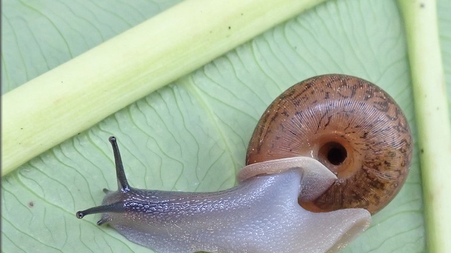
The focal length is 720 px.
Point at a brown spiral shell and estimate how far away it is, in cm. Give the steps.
Location: (339, 138)
Endpoints: (269, 105), (407, 171)
Span in pixels = sqrt((407 - 269)^2 + (171 - 105)^2) = 153 px
Physical span: about 1.4 cm
Depth = focal length * physical span / span in pixels = 720 * 1.4 / 153 = 6.6 cm
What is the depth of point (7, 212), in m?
0.066
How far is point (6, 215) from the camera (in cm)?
6.6
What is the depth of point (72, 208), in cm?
6.6
